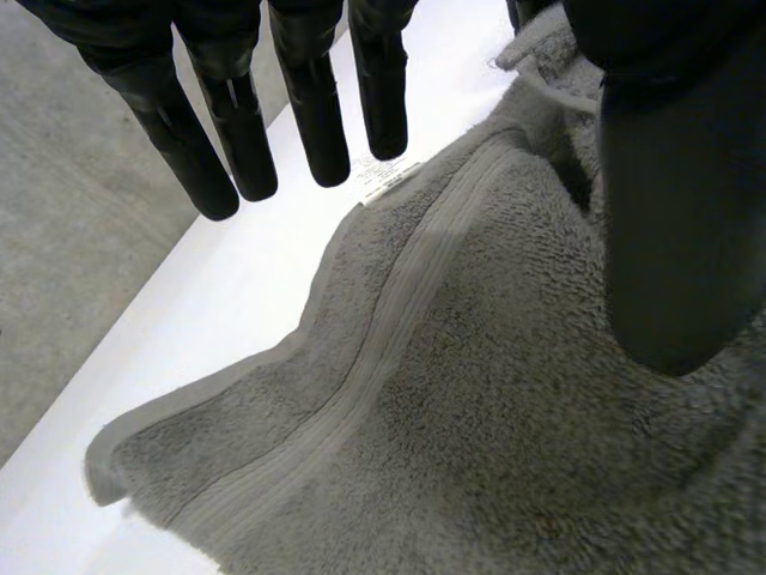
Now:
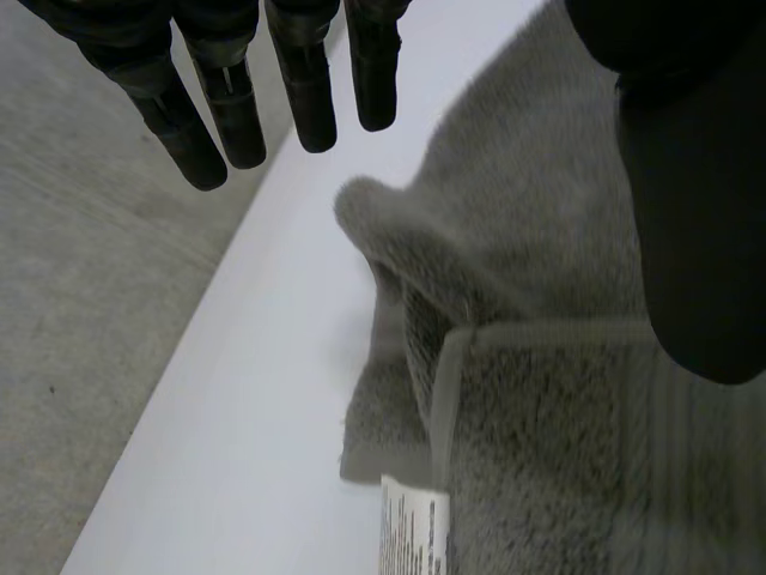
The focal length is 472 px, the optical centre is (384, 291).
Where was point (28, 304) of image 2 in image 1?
out of view
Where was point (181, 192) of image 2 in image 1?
[151, 173]
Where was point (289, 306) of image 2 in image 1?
[222, 289]
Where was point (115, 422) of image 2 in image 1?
[54, 370]
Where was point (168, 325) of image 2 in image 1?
[118, 290]
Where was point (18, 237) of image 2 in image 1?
out of view
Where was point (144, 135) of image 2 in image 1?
[126, 118]
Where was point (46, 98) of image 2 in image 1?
[38, 70]
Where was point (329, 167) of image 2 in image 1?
[284, 175]
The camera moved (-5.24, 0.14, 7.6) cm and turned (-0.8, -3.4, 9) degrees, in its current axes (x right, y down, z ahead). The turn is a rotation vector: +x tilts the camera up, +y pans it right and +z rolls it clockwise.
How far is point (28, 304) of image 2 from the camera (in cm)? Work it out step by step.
Same point in image 1: out of view, so can't triangulate
Estimated depth ≈ 50.4 cm
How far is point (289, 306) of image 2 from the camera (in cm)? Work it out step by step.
Same point in image 1: (222, 289)
Lens distortion: small
With the camera's turn undone = (222, 289) rotated by (0.8, 3.4, -9) degrees = (254, 305)
Parallax in x = 254 − 289 = -35 px
Pixels from centre = 254 − 384 = -130 px
Depth = (focal length × move right − pixels from centre × move ahead) / parallax = (472 × (-5.24) − (-130) × 7.6) / (-35) = (-2473.28 − (-988)) / (-35) = -1485.28 / (-35) = 42.4 cm
